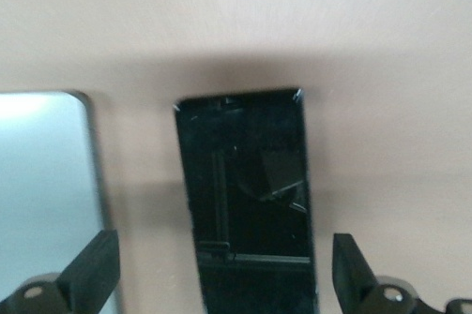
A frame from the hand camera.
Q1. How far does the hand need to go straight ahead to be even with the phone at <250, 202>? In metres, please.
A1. Approximately 0.039 metres.

